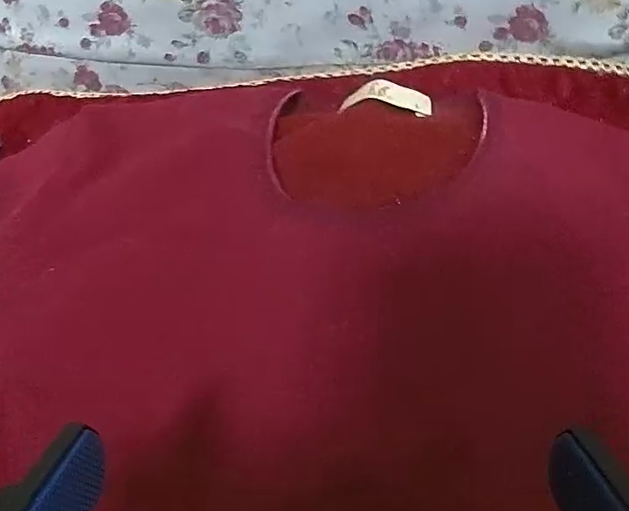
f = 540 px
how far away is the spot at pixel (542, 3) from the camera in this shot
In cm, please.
26.4 cm
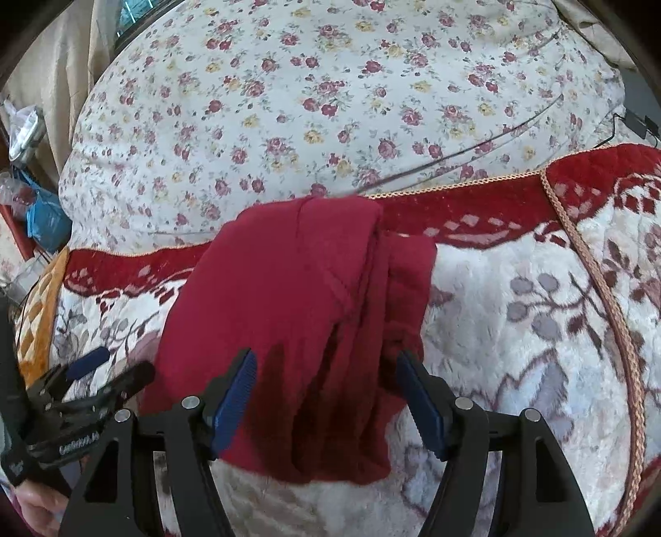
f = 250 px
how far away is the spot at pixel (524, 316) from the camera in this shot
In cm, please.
15.7 cm
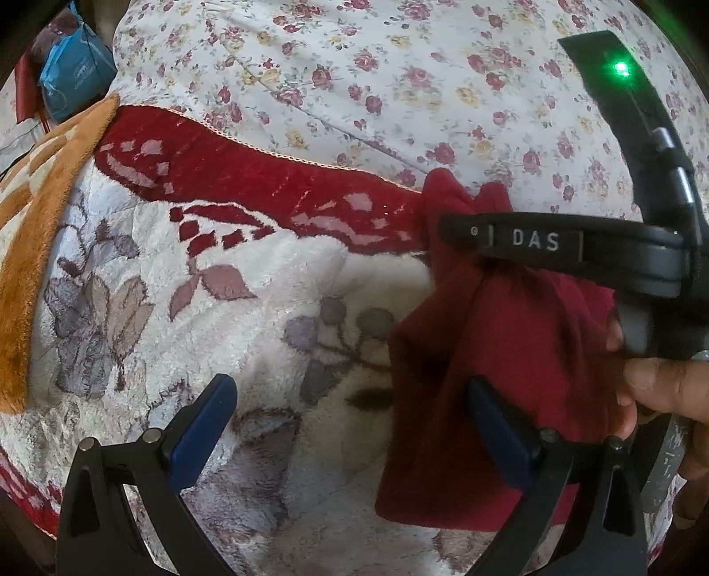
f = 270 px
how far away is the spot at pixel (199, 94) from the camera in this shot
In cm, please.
25.2 cm
